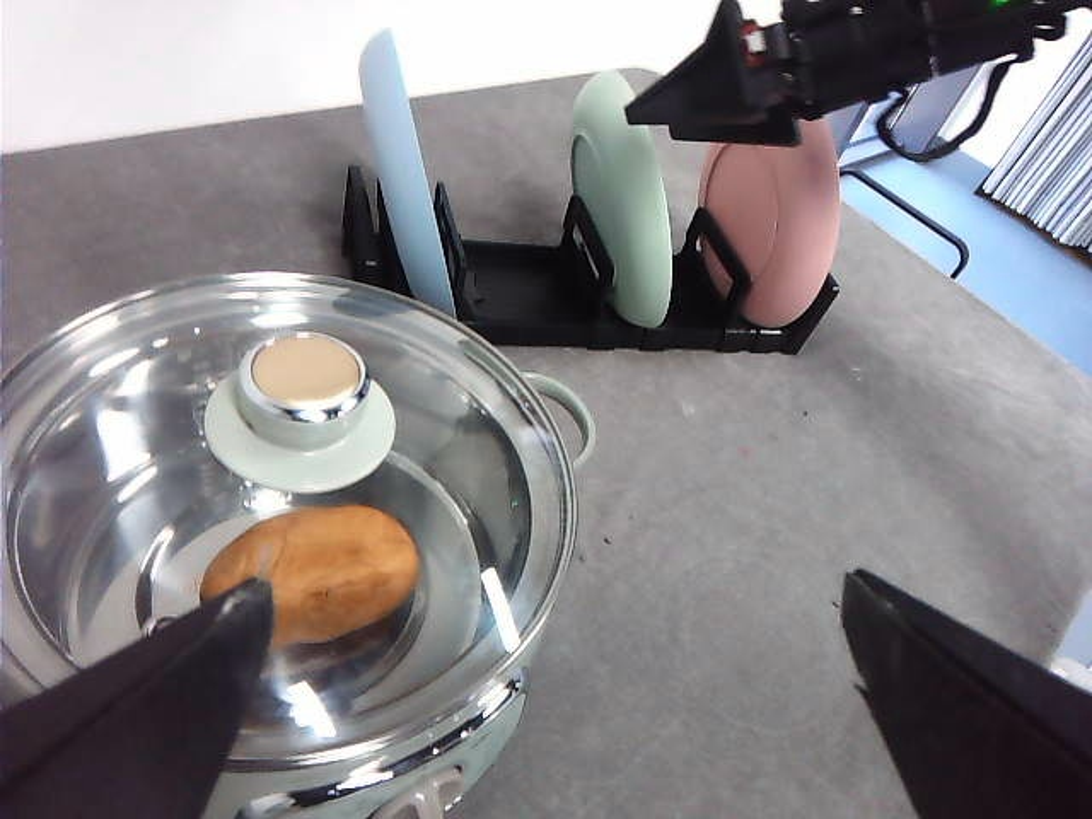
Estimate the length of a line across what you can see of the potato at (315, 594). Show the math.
Real size ~ 6.1 cm
Endpoints: (288, 512), (330, 639)
Size in the image = sqrt((330 - 288)**2 + (639 - 512)**2) = 134 px
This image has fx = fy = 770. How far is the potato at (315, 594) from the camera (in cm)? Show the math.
Distance from the camera = focal length * real size / size in the image = 770 * 6.1 / 134 = 35.1 cm
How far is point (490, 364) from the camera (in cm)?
40.9
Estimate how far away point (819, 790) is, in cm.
44.5
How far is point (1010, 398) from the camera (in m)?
0.784
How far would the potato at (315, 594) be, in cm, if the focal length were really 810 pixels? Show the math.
Distance from the camera = focal length * real size / size in the image = 810 * 6.1 / 134 = 36.9 cm
